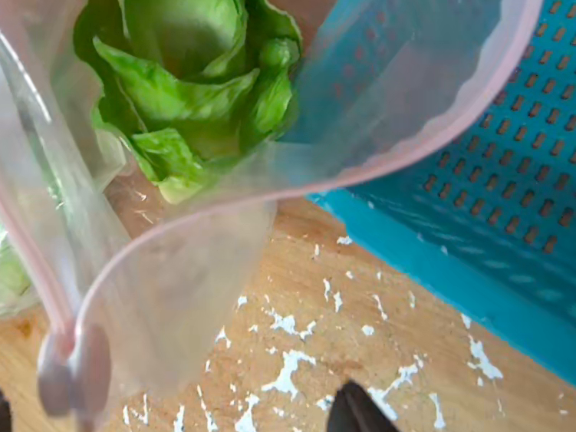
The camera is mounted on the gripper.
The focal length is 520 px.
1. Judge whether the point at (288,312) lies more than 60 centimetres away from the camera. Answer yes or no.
no
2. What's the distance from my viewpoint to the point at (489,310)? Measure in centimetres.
Roughly 21.1 centimetres.
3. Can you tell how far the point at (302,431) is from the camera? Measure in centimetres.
I'd estimate 32.4 centimetres.
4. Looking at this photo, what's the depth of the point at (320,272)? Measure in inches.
Depth: 13.5 inches.
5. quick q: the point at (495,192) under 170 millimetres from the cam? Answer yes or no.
no
